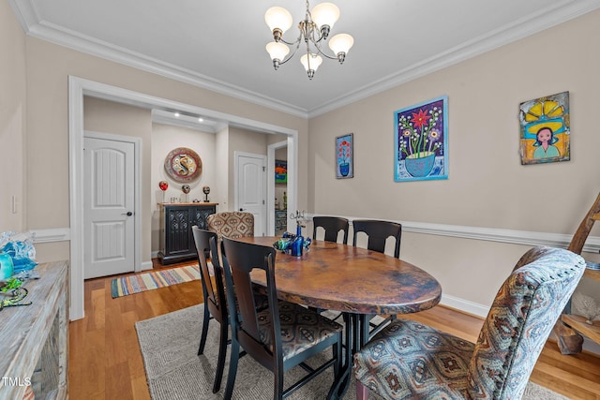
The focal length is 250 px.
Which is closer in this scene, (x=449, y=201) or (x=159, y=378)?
(x=159, y=378)

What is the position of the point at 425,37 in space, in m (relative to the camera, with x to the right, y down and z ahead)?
(1.11, -1.44, 2.26)

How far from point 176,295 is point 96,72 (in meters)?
2.39

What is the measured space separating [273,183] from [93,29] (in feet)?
12.0

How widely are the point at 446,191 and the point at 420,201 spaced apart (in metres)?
0.29

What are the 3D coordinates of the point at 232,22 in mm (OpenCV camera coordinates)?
(-544, -1438, 2068)

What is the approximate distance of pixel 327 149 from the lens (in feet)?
13.0

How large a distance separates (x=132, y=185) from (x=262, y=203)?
235 centimetres

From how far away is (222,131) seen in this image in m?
5.01

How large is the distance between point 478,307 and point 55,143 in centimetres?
408

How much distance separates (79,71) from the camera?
230 cm

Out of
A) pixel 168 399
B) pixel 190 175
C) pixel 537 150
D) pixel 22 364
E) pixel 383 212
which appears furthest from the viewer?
pixel 190 175

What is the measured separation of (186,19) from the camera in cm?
204

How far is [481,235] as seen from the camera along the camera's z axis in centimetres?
237

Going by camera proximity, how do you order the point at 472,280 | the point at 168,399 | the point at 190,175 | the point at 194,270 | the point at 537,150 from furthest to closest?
the point at 190,175 > the point at 194,270 > the point at 472,280 > the point at 537,150 > the point at 168,399

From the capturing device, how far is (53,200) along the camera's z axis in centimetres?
221

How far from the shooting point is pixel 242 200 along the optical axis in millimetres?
5039

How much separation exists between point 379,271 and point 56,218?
269 centimetres

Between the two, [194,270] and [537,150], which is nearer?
[537,150]

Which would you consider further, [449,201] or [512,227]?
[449,201]

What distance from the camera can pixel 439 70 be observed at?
267 cm

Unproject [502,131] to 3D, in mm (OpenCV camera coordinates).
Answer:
(1790, -604, 2248)

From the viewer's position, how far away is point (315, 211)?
414 centimetres
